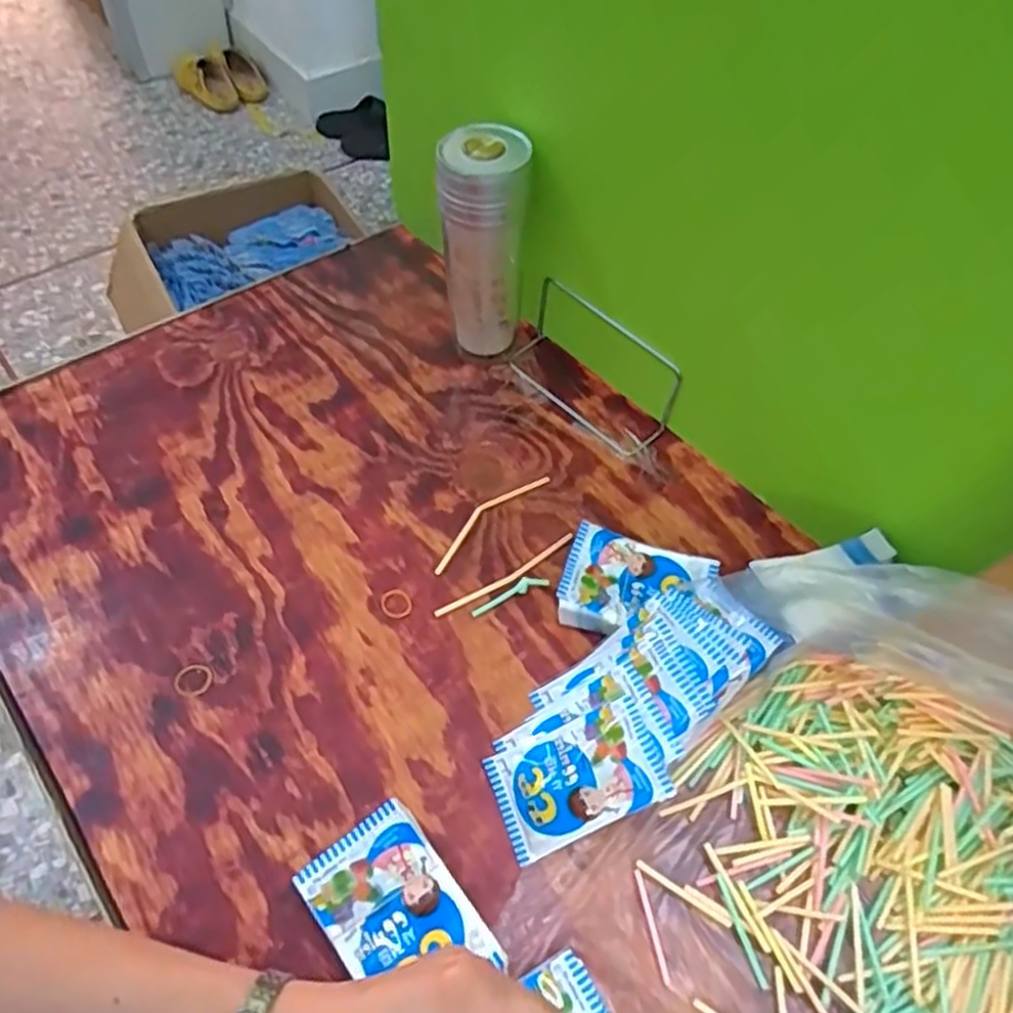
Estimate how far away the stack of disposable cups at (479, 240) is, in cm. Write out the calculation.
Edges: (483, 122), (483, 357)
True span: about 19.0 cm
Span in pixels = 357 - 122 = 235 px
Focal length: about 770 px
Distance = focal length * true span / span in pixels = 770 * 19.0 / 235 = 62.3 cm
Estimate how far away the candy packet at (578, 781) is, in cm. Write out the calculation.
Edges: (502, 819), (669, 744)
True span: about 11.2 cm
Span in pixels = sqrt((669 - 502)^2 + (819 - 744)^2) = 183 px
Distance = focal length * true span / span in pixels = 770 * 11.2 / 183 = 47.1 cm
